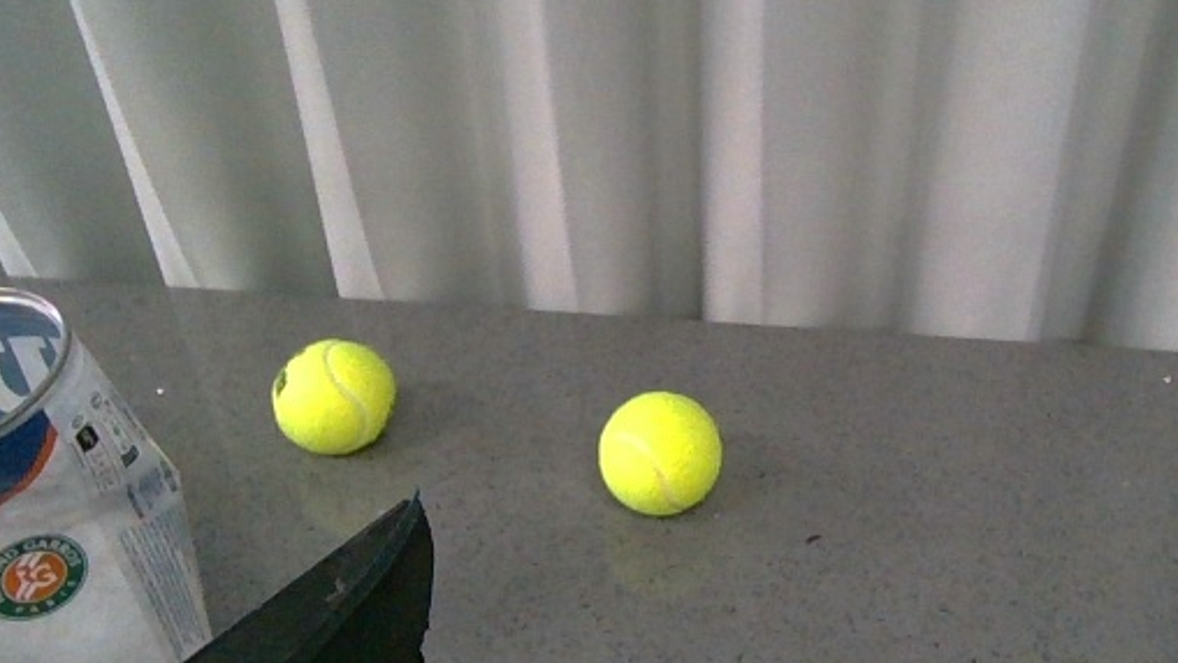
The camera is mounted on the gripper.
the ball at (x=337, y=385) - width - 6.9 cm.
